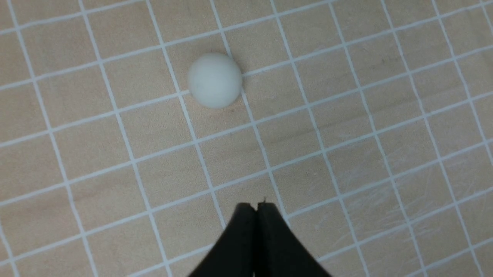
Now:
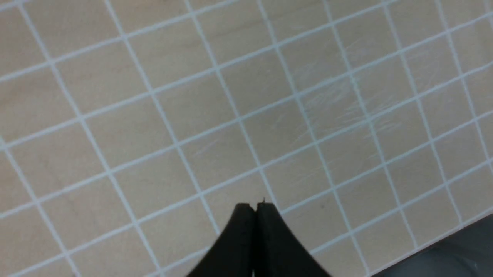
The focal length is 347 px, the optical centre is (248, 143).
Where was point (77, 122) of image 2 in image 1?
[146, 215]
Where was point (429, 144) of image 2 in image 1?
[469, 251]
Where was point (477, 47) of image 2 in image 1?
out of view
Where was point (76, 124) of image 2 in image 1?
[145, 216]
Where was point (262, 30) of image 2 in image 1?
[312, 138]
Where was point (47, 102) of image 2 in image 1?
[124, 195]
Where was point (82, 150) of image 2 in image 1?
[147, 239]
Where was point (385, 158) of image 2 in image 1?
[424, 263]
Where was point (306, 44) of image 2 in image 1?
[351, 151]
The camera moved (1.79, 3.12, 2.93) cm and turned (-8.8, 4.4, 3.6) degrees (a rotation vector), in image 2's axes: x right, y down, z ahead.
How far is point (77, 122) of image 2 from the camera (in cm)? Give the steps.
In image 1: (146, 215)
Lens distortion: small
Without the rotation = (146, 215) rotated by (8.8, -4.4, -3.6) degrees = (122, 169)
Disparity in y = 169 − 122 = 47 px
Pixels from centre = 169 − 143 = 26 px
Depth = (focal length × move down − pixels from centre × move ahead) ÷ disparity = (347 × 3.12 − 26 × 2.93) ÷ 47 = (1082.64 − 76.18) ÷ 47 = 1006.46 ÷ 47 = 21.4 cm
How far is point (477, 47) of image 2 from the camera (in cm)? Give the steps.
In image 1: out of view, so can't triangulate
Depth by eye ≈ 29.6 cm
